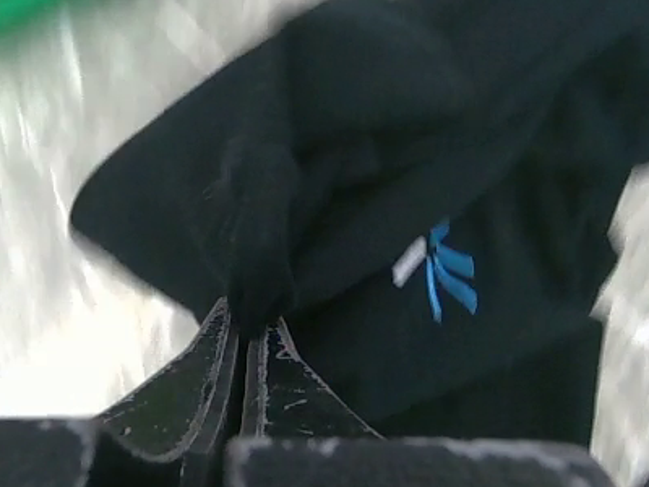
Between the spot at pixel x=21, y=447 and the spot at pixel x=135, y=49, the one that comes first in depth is the spot at pixel x=21, y=447.
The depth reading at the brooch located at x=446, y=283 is 34.6 cm.
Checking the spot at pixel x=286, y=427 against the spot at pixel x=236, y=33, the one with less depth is the spot at pixel x=286, y=427.
